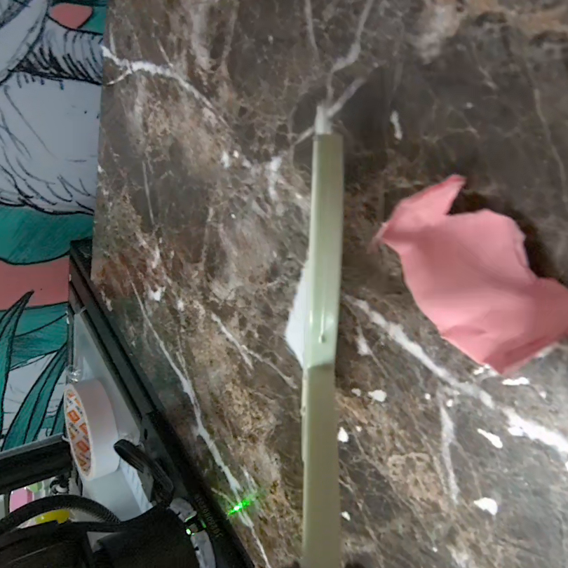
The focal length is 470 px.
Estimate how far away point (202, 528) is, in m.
0.32
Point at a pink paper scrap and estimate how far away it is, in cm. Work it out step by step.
Pixel: (501, 311)
Endpoints: (454, 345), (521, 230)
Size in pixels = √((521 − 454)² + (345 − 230)²) = 133 px
True size ≈ 4.1 cm
Distance = focal length × true size / size in pixels = 470 × 4.1 / 133 = 14.5 cm
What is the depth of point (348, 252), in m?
0.19
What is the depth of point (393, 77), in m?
0.17
